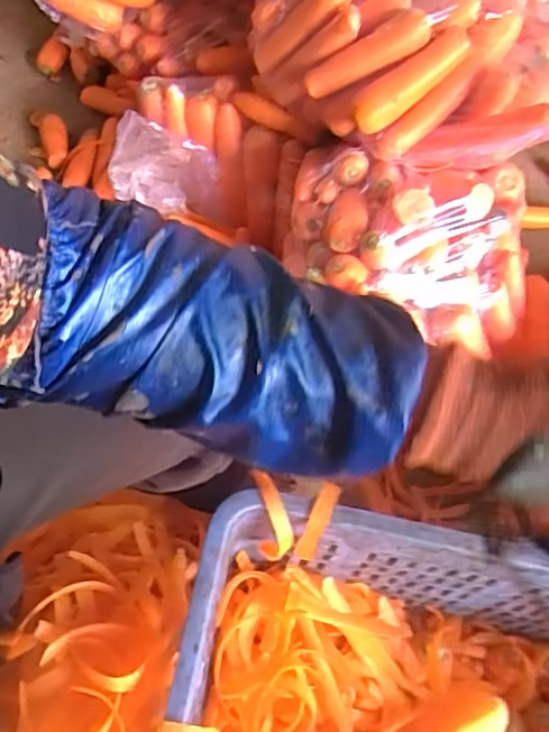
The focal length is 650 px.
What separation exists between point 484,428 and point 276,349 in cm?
10.1

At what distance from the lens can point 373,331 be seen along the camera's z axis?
0.995 feet

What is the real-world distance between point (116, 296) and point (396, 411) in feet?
0.45

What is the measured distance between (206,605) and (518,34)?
0.63 m

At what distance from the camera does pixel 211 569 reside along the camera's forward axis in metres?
0.51

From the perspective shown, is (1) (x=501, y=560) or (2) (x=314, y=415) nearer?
(2) (x=314, y=415)

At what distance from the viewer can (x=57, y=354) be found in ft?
0.94

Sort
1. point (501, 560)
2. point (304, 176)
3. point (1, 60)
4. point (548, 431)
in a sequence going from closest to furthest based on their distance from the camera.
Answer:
point (548, 431), point (501, 560), point (304, 176), point (1, 60)

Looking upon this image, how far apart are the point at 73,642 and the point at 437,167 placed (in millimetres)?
591

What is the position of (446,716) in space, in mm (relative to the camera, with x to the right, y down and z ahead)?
(69, 141, 273)

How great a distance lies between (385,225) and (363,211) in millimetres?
38

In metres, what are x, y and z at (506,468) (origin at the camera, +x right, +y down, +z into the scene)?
(0.105, 0.046, 0.304)

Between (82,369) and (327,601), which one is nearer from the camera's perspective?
(82,369)

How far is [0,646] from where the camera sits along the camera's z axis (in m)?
0.43

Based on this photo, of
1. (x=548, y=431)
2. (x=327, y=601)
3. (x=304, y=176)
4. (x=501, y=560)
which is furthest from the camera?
(x=304, y=176)

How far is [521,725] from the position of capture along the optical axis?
2.304 feet

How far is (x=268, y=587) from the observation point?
24.81 inches

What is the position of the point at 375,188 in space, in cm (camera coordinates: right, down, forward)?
(11.2, -20.0, 72.5)

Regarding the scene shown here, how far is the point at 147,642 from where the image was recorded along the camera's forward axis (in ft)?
1.71

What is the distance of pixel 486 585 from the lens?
59.9 cm

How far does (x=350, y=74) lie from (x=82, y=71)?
2.058ft

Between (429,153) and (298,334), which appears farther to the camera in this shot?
(429,153)

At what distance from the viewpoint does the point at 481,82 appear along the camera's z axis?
656 millimetres
